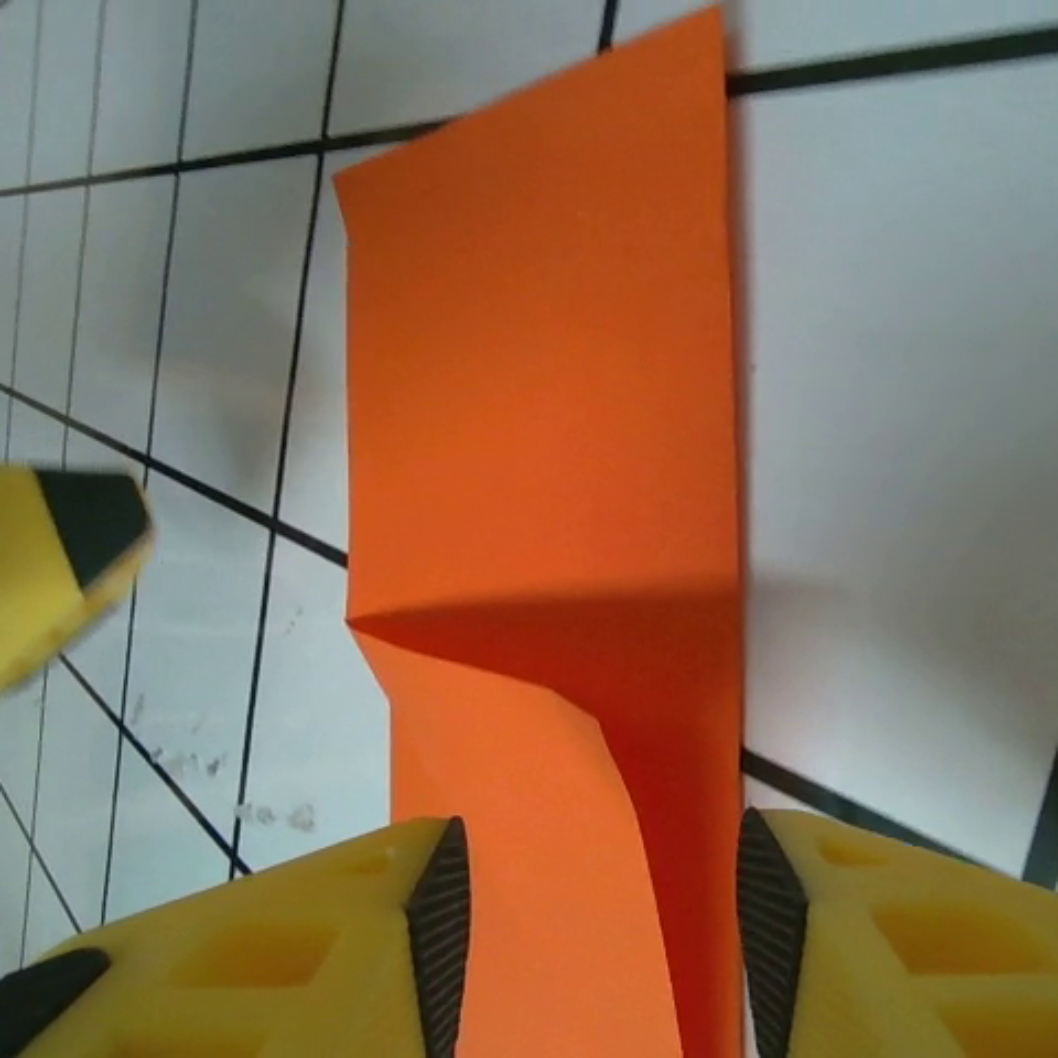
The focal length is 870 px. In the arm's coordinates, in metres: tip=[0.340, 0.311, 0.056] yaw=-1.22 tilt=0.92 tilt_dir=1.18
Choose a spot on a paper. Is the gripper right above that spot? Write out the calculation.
Paper: pixel (543, 375)
Going straight down, the gripper lands at: (814, 799)
Gap right in the image ~ -0.050 m
Gap up in the image ~ 0.072 m
Image right, in the arm's axes = (cos(yaw), sin(yaw)) = (cos(-1.22), sin(-1.22)) = (0.344, -0.939)
Image up, in the arm's axes = (-sin(yaw), cos(yaw)) = (0.939, 0.344)
Move = gap right * image right + gap up * image up = -0.050 * (0.344, -0.939) + 0.072 * (0.939, 0.344) = (0.050, 0.072) m
Goal = tip + move = (0.340, 0.311) + (0.050, 0.072) = (0.390, 0.383) m
Length of the move = sqrt(0.050**2 + 0.072**2) = 0.088 m
Lined up (within 0.02 m)? 0.088 >= 0.02, so no
